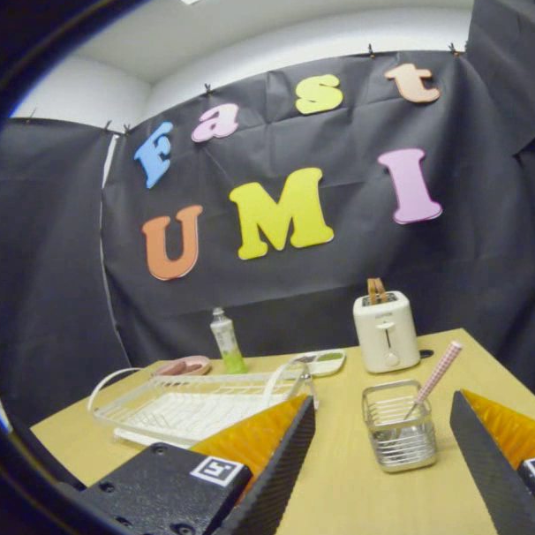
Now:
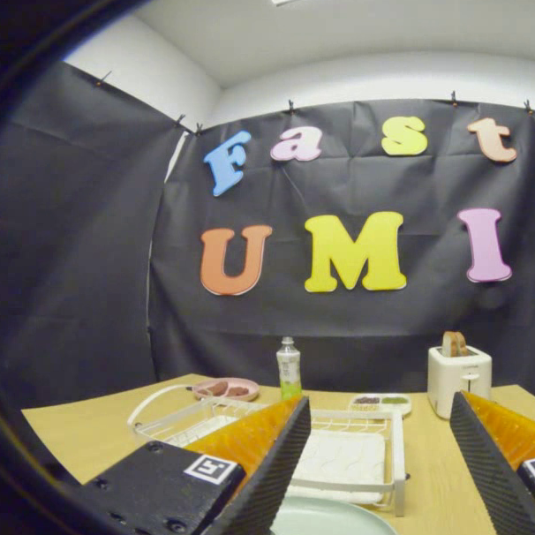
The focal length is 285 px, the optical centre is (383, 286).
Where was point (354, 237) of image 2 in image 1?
[276, 199]
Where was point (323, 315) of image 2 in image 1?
[260, 280]
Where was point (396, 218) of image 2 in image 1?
[315, 173]
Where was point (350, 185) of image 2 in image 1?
[269, 150]
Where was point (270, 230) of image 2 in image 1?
[200, 209]
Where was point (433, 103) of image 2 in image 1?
[349, 58]
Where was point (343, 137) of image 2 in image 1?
[259, 106]
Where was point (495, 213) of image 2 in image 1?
[418, 152]
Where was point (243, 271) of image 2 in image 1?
[183, 252]
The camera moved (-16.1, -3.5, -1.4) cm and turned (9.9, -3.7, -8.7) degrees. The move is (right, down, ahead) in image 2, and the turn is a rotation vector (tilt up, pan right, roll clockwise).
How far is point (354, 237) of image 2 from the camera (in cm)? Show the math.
Same point in image 1: (276, 199)
Lens distortion: too large to triangulate
Estimated depth ≈ 95.0 cm
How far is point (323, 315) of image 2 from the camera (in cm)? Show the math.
Same point in image 1: (260, 280)
Lens distortion: too large to triangulate
Estimated depth ≈ 91.3 cm
